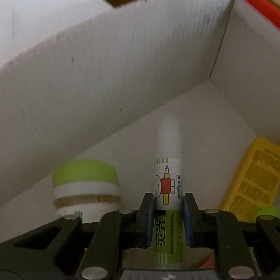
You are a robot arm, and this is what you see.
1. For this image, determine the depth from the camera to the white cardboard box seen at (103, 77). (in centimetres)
14.4 centimetres
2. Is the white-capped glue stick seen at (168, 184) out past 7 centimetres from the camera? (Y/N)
Y
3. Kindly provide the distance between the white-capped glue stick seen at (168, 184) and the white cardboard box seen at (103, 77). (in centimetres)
7.2 centimetres
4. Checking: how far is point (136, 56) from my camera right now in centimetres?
14.5 centimetres
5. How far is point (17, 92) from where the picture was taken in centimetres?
11.7 centimetres
